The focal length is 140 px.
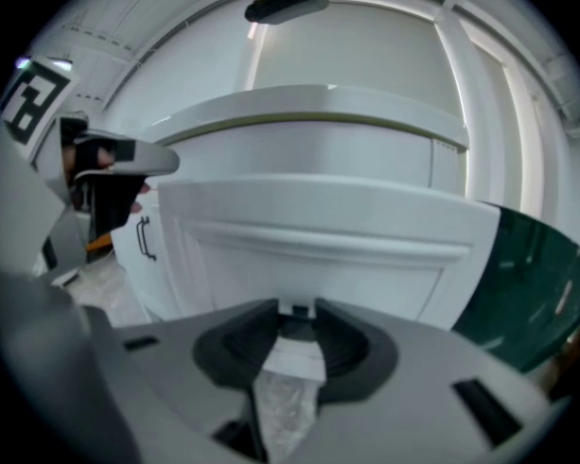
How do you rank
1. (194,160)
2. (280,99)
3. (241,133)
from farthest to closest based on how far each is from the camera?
(194,160)
(241,133)
(280,99)

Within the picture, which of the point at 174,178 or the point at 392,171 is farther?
the point at 174,178

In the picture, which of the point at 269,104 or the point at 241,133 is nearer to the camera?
the point at 269,104

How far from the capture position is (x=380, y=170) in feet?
0.501

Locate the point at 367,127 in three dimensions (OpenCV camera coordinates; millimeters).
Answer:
(97, -132, 141)

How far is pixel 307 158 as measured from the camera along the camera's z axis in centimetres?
17.1

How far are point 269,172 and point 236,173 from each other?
54 millimetres

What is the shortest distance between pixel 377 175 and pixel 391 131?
0.062 meters

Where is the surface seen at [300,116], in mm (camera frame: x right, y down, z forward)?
(12, -148, 152)

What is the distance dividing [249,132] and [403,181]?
222 mm

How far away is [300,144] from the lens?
168mm

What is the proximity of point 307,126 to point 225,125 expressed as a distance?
0.406ft

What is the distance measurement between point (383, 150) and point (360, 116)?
52mm

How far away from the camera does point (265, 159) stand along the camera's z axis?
0.184 metres

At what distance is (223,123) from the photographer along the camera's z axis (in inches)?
6.71

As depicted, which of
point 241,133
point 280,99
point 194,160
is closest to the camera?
point 280,99

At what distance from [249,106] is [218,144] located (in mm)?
78

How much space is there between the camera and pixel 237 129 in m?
0.180

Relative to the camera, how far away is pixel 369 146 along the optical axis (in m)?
0.148

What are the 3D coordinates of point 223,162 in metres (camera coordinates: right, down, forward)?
(-0.104, -0.110, 0.200)

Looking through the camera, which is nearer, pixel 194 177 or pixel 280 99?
pixel 280 99

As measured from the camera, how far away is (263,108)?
149 millimetres

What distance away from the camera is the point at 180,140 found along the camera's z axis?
0.205 metres
